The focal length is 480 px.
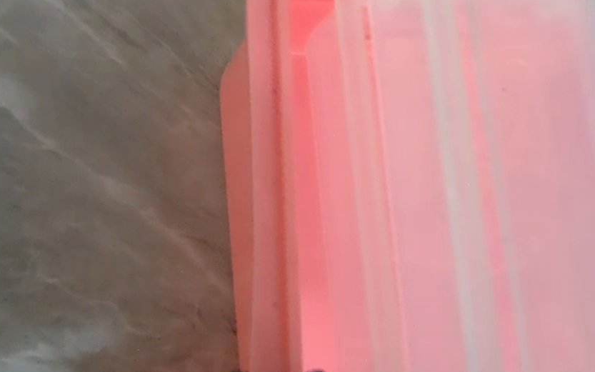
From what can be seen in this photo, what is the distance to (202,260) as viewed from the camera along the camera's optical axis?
15.3 centimetres

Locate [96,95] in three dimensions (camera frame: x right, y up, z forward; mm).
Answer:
(-62, 26, 142)

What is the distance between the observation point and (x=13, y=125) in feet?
0.43

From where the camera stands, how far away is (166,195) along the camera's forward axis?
14.9 cm

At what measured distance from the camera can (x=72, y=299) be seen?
0.14m

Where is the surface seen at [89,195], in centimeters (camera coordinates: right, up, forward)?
(-6.2, -0.2, 14.0)

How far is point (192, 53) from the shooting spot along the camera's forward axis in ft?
0.51

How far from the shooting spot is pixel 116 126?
0.14 m

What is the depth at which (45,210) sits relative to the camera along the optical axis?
13.5 centimetres

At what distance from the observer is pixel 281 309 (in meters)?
0.09

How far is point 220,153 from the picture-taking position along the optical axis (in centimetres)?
15.6

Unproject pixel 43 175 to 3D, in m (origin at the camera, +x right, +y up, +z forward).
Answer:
(-0.074, 0.003, 0.135)

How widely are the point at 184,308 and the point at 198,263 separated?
13 millimetres
